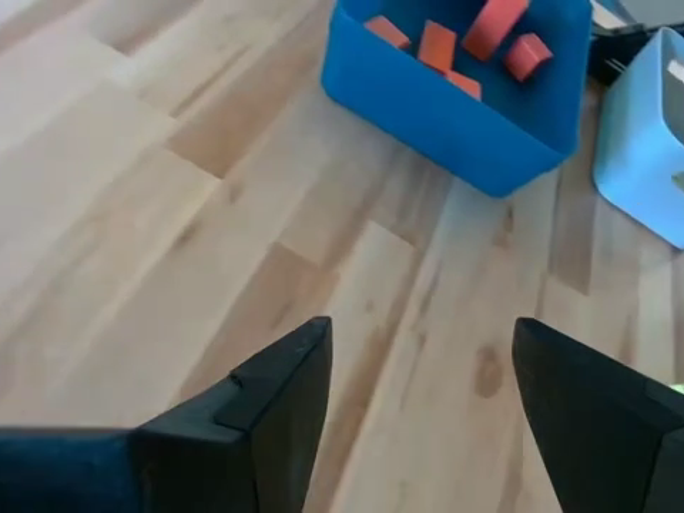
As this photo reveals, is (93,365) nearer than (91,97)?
Yes

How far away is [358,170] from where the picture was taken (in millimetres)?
317

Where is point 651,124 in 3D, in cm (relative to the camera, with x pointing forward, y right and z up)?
(34.7, 25.0, 10.7)

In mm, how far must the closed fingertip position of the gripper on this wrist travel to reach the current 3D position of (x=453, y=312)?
187

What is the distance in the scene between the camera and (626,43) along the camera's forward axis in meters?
0.47

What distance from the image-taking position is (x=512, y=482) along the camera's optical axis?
9.74 inches

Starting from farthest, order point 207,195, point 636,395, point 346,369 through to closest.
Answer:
point 207,195
point 346,369
point 636,395

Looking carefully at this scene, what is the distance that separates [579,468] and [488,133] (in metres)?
0.26

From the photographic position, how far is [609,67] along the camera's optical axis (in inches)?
19.27

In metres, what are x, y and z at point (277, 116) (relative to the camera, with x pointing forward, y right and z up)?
(0.316, -0.042, 0.094)

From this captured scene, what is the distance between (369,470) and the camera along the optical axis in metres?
0.23

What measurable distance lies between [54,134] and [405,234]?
0.20m

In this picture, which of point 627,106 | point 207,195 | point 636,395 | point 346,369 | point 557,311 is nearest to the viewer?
point 636,395

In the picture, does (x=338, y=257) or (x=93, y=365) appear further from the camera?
(x=338, y=257)

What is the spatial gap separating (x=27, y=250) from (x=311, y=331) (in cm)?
19.1

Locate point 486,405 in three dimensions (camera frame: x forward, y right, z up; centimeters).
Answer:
(26.5, 8.6, -8.8)

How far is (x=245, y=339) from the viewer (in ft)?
0.79

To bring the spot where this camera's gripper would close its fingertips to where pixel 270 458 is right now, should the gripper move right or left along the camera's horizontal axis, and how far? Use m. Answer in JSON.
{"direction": "left", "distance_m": 0.031}

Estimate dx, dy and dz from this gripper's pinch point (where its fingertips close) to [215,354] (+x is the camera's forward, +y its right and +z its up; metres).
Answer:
(0.124, -0.082, -0.028)

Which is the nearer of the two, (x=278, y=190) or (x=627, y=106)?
(x=278, y=190)

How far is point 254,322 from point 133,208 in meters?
0.09

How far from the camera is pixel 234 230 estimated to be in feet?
0.87

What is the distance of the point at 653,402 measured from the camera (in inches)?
2.44

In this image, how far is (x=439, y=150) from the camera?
0.33 m

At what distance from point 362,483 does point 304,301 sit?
0.322ft

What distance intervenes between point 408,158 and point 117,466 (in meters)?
0.32

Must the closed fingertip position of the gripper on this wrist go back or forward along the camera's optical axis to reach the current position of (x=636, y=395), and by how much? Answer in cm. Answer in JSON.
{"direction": "back", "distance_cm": 4.3}
